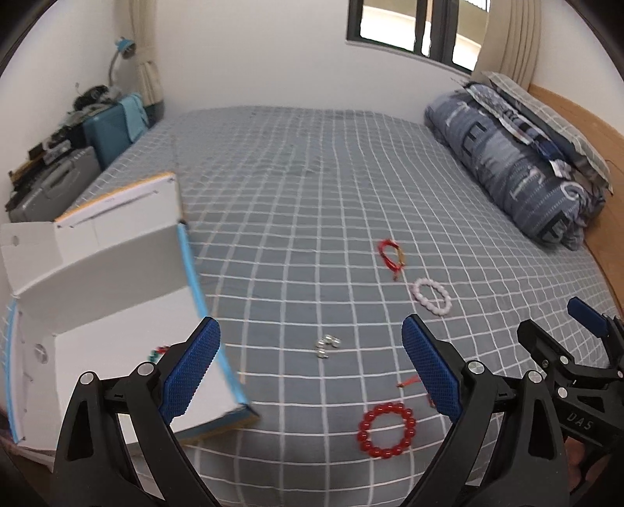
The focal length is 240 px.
Work out how much farther pixel (384, 168) lies from the camera than pixel (357, 351) does. No need to be exact.
~44 centimetres
Which has the larger depth value, pixel (408, 93) or pixel (254, 279)?
pixel (408, 93)
Please estimate how far pixel (250, 422) lies from pixel (357, 351). No need to be exact.
~16 centimetres
How far from the camera would you say pixel (250, 422) is? No need to be exact.
~22 centimetres
What's the camera's distance to pixel (190, 229)? No need to be exact.
~44 centimetres
